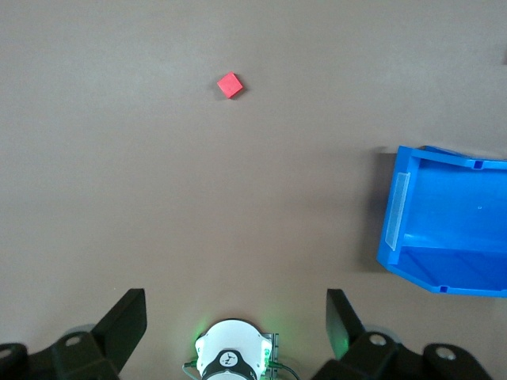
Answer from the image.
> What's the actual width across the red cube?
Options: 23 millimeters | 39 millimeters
39 millimeters
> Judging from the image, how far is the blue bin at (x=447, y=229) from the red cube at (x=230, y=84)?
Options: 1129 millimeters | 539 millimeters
539 millimeters
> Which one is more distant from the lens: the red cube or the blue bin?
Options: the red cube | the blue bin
the blue bin
